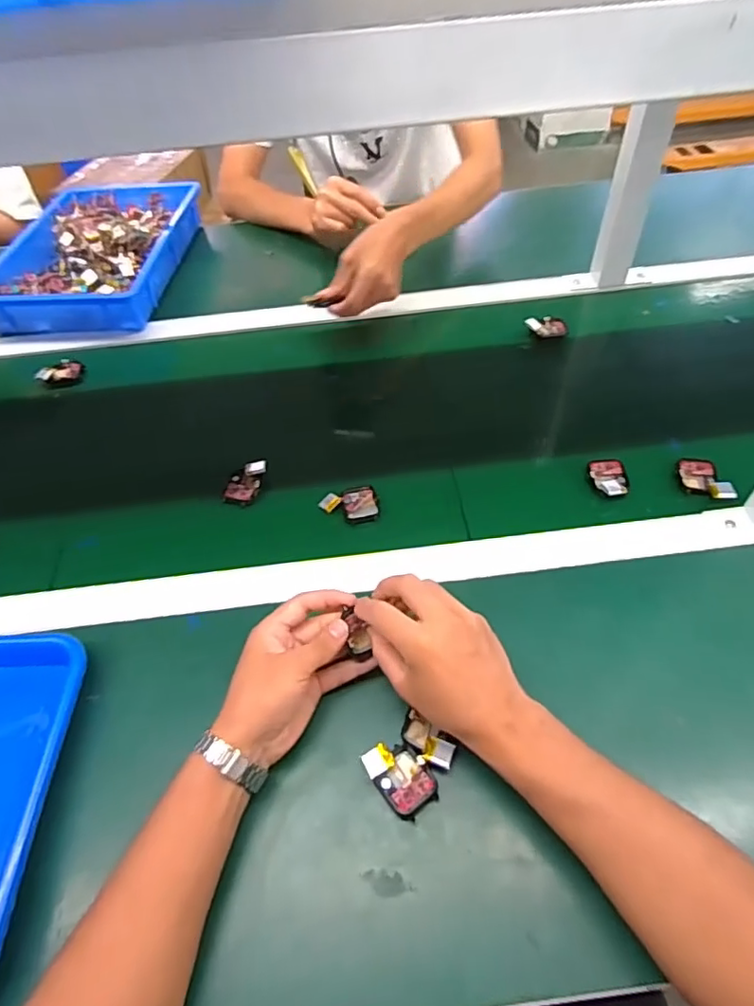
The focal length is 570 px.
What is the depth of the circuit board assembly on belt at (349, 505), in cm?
59.3
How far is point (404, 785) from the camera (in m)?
0.423
